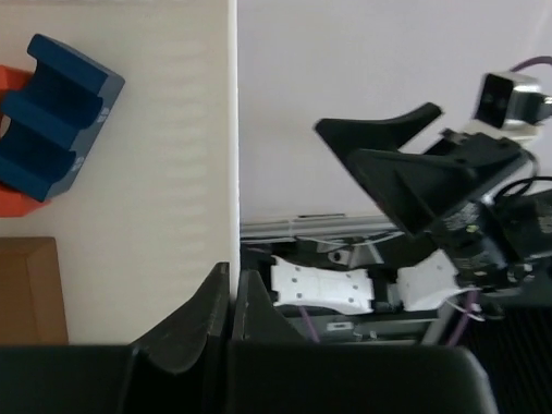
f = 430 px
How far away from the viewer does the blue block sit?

Somewhere near 18.3 cm.

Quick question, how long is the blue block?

Somewhere around 6.6 cm.

